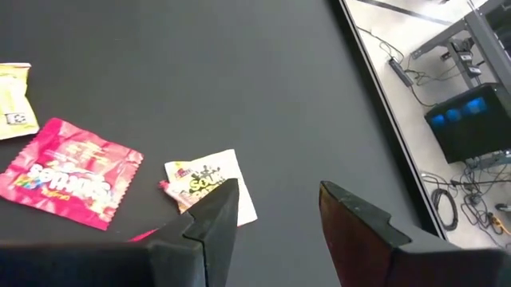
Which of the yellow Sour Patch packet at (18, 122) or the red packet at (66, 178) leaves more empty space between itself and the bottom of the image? the yellow Sour Patch packet
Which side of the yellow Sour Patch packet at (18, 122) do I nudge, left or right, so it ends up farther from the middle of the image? right
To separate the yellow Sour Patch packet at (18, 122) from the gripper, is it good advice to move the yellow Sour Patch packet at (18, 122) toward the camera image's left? yes
